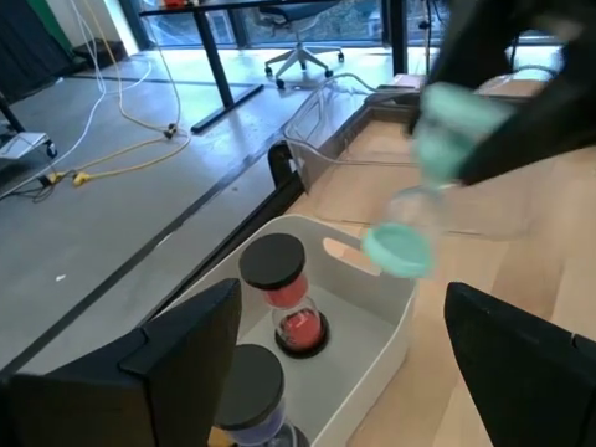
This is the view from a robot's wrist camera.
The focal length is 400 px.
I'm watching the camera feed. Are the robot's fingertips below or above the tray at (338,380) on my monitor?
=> above
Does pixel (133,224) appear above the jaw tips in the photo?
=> yes
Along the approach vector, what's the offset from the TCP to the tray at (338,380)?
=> 15.4 centimeters
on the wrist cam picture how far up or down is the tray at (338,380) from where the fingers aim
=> down 16.1 centimeters
